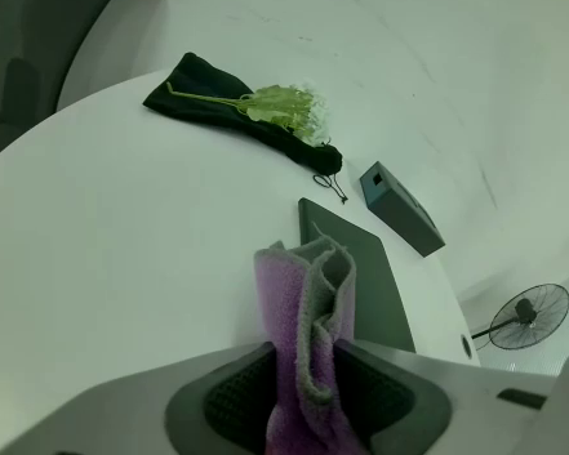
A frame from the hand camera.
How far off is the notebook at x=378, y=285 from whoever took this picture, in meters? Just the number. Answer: 0.211
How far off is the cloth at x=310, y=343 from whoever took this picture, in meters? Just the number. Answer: 0.091
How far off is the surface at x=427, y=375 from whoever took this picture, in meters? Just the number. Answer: 0.051
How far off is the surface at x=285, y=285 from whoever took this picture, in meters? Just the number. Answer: 0.107
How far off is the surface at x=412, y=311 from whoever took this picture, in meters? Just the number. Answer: 0.249
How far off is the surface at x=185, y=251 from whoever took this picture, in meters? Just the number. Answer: 0.130
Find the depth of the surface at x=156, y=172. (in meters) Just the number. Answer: 0.158
